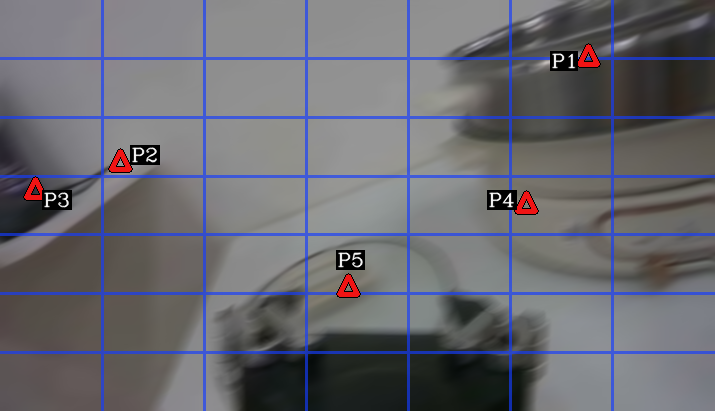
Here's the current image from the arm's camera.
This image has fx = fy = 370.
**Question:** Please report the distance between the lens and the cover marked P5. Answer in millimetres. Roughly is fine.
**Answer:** approx. 410 mm

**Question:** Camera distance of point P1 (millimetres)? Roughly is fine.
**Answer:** approx. 249 mm

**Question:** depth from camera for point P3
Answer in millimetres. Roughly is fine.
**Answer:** approx. 610 mm

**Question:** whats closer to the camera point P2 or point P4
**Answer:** point P4

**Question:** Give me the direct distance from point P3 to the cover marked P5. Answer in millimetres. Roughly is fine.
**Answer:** approx. 580 mm

